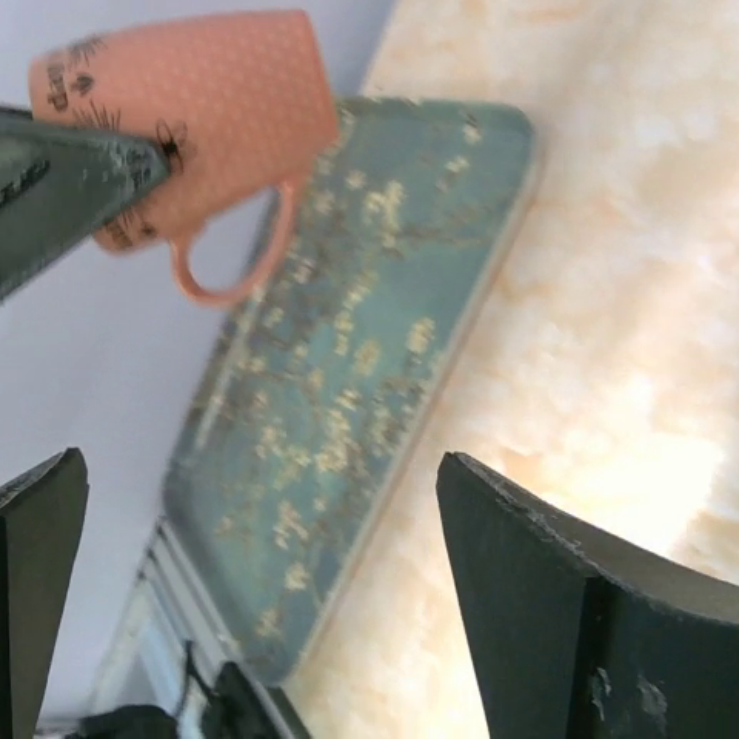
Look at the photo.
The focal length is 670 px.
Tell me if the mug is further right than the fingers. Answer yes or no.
No.
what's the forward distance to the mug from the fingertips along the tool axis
About 10.9 cm.
